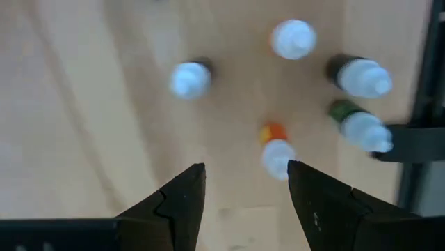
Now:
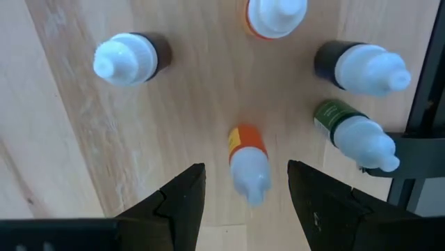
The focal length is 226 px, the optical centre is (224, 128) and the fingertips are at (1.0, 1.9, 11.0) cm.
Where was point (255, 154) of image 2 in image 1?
[280, 145]
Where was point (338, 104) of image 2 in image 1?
[345, 103]
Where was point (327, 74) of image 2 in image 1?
[333, 81]
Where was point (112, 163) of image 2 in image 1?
[167, 156]
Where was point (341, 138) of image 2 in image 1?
[348, 129]
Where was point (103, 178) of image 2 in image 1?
[160, 168]
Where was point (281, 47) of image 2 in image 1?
[298, 62]
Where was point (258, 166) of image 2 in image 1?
[283, 155]
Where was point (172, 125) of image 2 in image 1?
[215, 125]
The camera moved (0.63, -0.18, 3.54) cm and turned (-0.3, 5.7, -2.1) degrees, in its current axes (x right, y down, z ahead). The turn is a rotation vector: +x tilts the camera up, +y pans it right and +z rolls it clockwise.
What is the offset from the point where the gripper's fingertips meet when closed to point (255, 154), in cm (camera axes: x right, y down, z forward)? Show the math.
In image 1: (280, 145)
Lens distortion: small
Without the rotation = (280, 145) rotated by (0.3, -5.7, 2.1) degrees = (256, 145)
Disparity in y = 145 − 154 = -9 px, too small to triangulate
Depth by eye ≈ 9.9 cm
Right of the camera = (x − centre x) × depth / focal length = (255 − 224) × 9.9 / 226 = 1.4 cm
Down from the camera = (y − centre y) × depth / focal length = (154 − 128) × 9.9 / 226 = 1.1 cm
From the fingertips = (right, down, depth) − fingertips = (1.4, 1.1, 9.9) − (1.0, 1.9, 11.0) = (0.4, -0.8, -1.1) cm
Between the fingers? maybe
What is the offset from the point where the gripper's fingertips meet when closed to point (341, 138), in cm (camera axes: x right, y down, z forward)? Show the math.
In image 1: (348, 129)
Lens distortion: small
Without the rotation = (348, 129) rotated by (0.3, -5.7, 2.1) degrees = (320, 132)
Disparity in x = 320 − 341 = -21 px
Pixels from centre = 320 − 224 = 96 px
Depth = (focal length × move right − pixels from centre × move ahead) / disparity = (226 × 0.63 − 96 × 3.54) / (-21) = (142.38 − 339.84) / (-21) = -197.46 / (-21) = 9.4 cm
Right of the camera = (x − centre x) × depth / focal length = (341 − 224) × 9.4 / 226 = 4.9 cm
Down from the camera = (y − centre y) × depth / focal length = (138 − 128) × 9.4 / 226 = 0.4 cm
From the fingertips = (right, down, depth) − fingertips = (4.9, 0.4, 9.4) − (1.0, 1.9, 11.0) = (3.9, -1.5, -1.6) cm
Between the fingers? no
